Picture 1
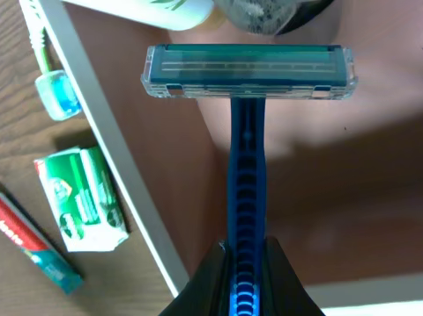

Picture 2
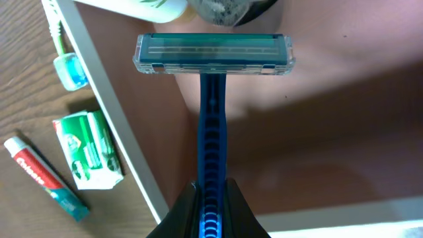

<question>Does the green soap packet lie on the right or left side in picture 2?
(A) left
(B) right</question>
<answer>A</answer>
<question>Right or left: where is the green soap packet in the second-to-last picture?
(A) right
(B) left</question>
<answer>B</answer>
